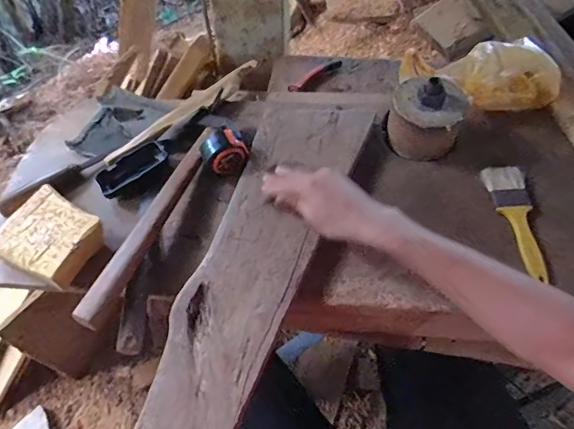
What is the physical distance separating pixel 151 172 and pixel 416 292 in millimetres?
414

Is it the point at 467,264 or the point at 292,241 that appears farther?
the point at 292,241

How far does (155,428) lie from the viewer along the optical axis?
47.6cm

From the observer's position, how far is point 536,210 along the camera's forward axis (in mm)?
613

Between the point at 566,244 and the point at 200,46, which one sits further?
the point at 200,46

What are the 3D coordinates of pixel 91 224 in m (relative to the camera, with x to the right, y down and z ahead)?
(-0.265, 0.014, 0.592)

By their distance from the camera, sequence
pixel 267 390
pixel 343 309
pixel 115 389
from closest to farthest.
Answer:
pixel 343 309 < pixel 267 390 < pixel 115 389

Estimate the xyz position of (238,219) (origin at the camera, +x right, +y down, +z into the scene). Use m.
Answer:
(-0.067, 0.006, 0.607)

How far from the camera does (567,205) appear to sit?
61.3cm

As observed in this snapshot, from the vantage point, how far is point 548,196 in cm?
62.2

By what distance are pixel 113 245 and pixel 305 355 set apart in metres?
0.749

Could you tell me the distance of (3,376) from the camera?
144.5 centimetres

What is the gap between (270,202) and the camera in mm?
601

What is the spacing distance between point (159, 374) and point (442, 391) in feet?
2.034

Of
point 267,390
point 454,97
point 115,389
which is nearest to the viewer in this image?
point 454,97

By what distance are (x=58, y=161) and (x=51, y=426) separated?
953mm

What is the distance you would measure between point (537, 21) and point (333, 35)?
1.712 m

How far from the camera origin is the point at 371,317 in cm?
58.9

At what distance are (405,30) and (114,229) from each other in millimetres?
1879

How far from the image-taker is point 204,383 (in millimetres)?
499

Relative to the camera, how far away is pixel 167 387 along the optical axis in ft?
1.635

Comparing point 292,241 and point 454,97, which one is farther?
point 454,97

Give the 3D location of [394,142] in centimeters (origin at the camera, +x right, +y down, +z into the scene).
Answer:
(16.2, -11.0, 68.4)
